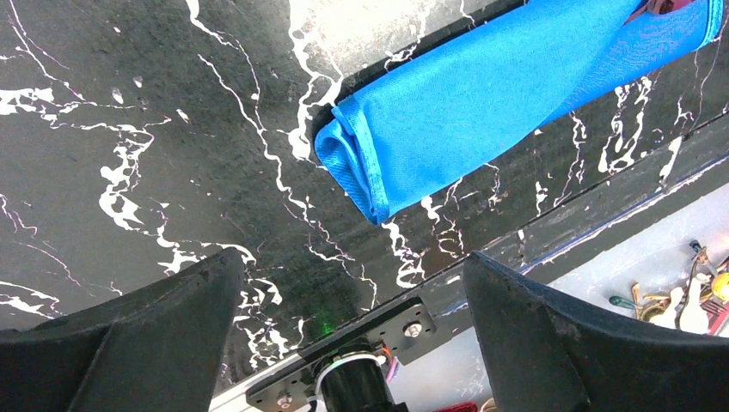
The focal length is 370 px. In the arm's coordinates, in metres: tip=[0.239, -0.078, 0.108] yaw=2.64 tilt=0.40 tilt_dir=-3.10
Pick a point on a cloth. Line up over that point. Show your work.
Cloth: pixel (446, 112)
Spot straight below the gripper: (298, 145)
Gap right in the image ≈ 0.084 m
Gap up in the image ≈ 0.017 m
Image right, in the arm's axes = (cos(yaw), sin(yaw)) = (cos(2.64), sin(2.64)) = (-0.877, 0.481)
Image up, in the arm's axes = (-sin(yaw), cos(yaw)) = (-0.481, -0.877)
Move = gap right × image right + gap up × image up = 0.084 × (-0.877, 0.481) + 0.017 × (-0.481, -0.877) = (-0.082, 0.025) m
Goal = tip + move = (0.239, -0.078) + (-0.082, 0.025) = (0.157, -0.053) m
Length of the move = √((-0.082)² + 0.025²) = 0.086 m
Lined up before moving (within 0.02 m)? 0.086 ≥ 0.02, so no
